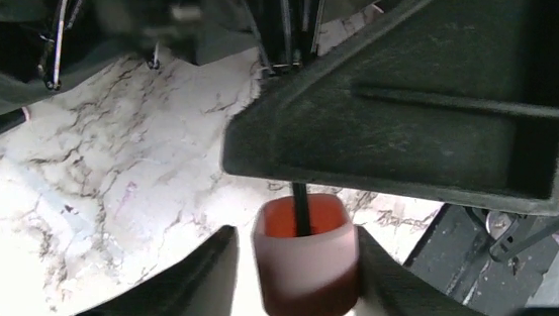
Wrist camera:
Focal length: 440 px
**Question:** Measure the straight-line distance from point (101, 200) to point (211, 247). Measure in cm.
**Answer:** 19.1 centimeters.

